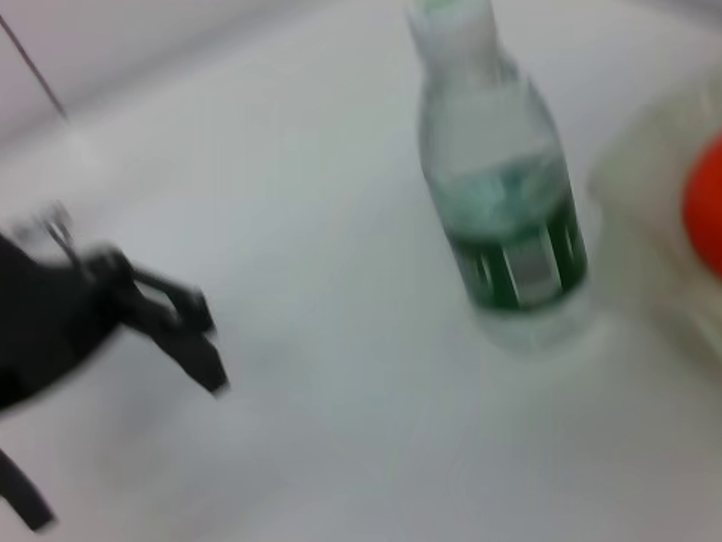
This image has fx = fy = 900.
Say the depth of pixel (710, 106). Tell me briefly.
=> Pixel (710, 106) lies at roughly 449 millimetres from the camera.
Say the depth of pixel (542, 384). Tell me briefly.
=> Pixel (542, 384) lies at roughly 414 millimetres from the camera.
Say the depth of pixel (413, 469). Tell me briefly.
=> Pixel (413, 469) lies at roughly 403 millimetres from the camera.
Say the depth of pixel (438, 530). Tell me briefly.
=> Pixel (438, 530) lies at roughly 377 millimetres from the camera.
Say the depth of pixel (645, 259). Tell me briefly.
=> Pixel (645, 259) lies at roughly 395 millimetres from the camera.
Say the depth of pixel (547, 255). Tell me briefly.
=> Pixel (547, 255) lies at roughly 386 millimetres from the camera.
